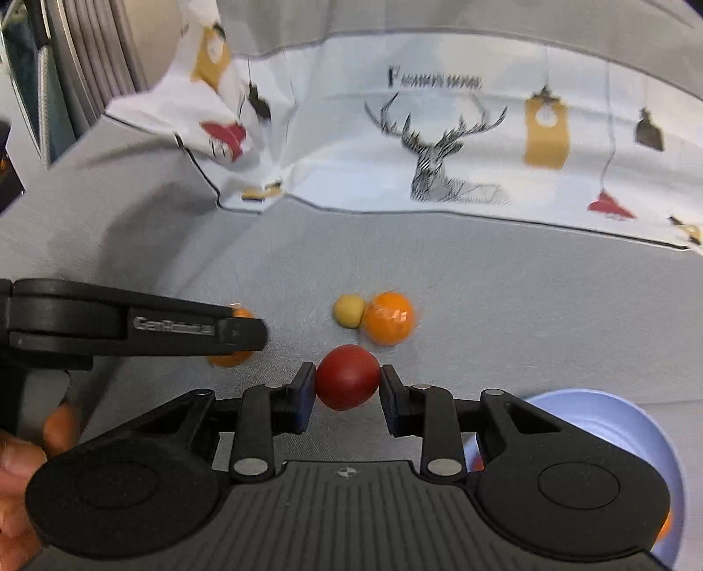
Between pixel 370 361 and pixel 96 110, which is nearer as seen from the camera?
pixel 370 361

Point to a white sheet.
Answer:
[440,132]

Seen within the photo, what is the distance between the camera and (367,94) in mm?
385

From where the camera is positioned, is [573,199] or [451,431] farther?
[573,199]

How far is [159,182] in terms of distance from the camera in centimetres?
27.7

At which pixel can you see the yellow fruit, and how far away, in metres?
[349, 311], 0.252 metres

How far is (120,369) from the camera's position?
0.246 meters

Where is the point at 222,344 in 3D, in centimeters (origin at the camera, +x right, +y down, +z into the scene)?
(-5.0, 1.9, 12.0)

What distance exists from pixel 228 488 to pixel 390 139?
1.457 feet

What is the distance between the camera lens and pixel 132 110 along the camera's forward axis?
275 millimetres

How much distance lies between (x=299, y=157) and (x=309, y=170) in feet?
0.181

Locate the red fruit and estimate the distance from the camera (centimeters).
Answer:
[347, 377], 13.2 centimeters

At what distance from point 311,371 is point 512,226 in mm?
288

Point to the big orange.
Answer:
(229, 358)

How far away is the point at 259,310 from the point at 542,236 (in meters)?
0.295

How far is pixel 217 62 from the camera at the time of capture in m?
0.297

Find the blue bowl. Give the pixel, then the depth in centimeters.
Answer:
(615, 422), 15.9 centimeters

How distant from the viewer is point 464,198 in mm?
362

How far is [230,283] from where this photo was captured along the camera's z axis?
0.999 ft

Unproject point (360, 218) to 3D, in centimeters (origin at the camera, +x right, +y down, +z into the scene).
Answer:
(1.1, -8.3, 35.4)

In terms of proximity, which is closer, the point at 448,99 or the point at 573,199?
the point at 573,199

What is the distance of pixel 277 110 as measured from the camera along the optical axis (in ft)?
1.341
